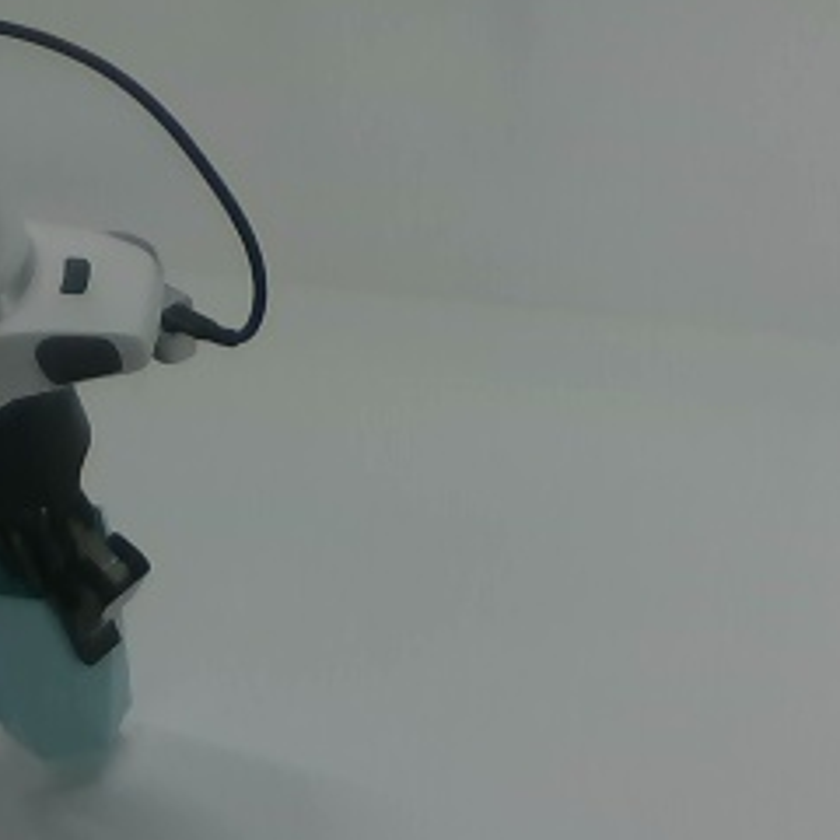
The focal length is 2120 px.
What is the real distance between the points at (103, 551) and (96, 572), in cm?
0.9
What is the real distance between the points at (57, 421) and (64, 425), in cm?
0.6
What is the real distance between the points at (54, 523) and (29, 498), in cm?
1.8
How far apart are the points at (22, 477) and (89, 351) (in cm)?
7.6
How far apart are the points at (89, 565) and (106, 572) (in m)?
0.01
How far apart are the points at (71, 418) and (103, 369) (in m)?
0.06
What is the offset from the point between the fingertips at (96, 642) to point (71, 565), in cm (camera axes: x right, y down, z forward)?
-0.8, -4.0, -5.6
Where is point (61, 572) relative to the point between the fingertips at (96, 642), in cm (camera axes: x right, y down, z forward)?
-1.3, -3.7, -5.8
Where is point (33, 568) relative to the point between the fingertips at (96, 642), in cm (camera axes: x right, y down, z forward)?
-2.4, -3.9, -6.5
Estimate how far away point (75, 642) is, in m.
0.97
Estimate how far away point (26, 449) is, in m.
0.86
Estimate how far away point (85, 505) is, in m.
0.89
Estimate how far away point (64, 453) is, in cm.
87.4
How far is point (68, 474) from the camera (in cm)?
87.9
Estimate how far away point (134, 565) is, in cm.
89.2
